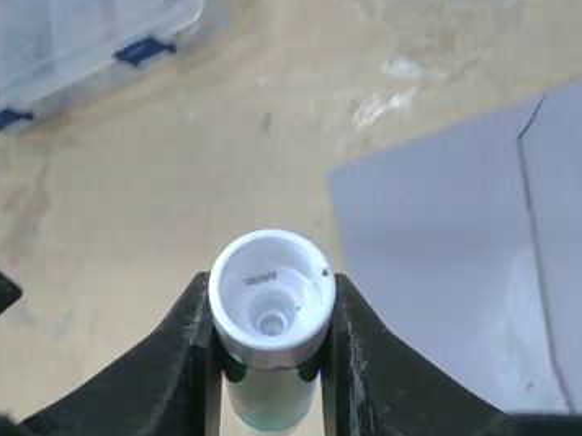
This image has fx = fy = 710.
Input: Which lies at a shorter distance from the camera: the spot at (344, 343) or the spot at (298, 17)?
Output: The spot at (344, 343).
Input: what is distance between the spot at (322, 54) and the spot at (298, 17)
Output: 28 mm.
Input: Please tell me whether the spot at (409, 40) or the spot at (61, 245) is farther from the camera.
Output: The spot at (61, 245).
